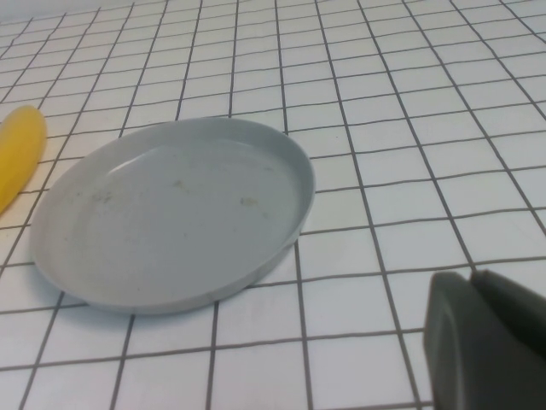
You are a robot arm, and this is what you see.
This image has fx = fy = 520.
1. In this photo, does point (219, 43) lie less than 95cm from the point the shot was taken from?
yes
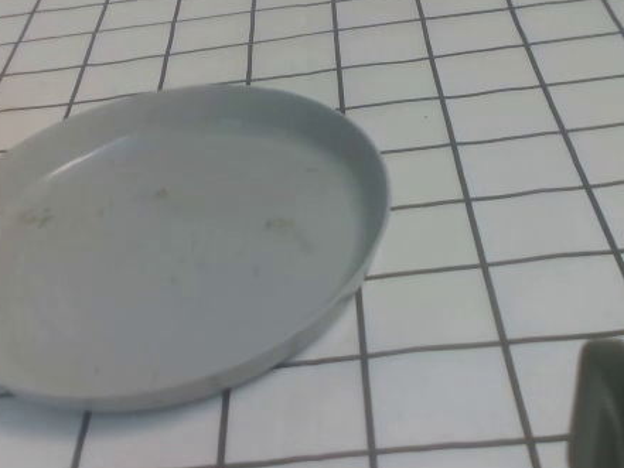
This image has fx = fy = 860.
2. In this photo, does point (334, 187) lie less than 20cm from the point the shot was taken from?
no
